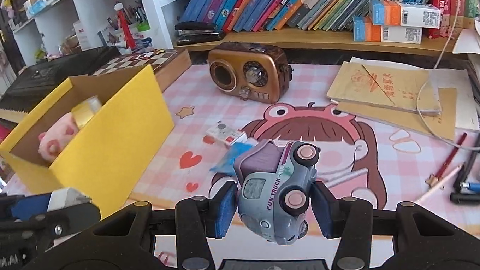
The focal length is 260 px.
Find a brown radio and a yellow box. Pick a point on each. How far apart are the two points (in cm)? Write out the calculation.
Brown radio: pixel (246, 70), depth ~ 41.3 cm
Yellow box: pixel (108, 155), depth ~ 28.0 cm
Offset across the image ~ 20.2 cm
Depth offset = 41.3 - 28.0 = 13.3 cm
Straight-line distance = sqrt(offset across the image**2 + depth offset**2) = sqrt(20.2**2 + 13.3**2) = 24.2 cm
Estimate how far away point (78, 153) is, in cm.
23.2
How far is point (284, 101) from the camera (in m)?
0.438
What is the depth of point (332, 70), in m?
0.499
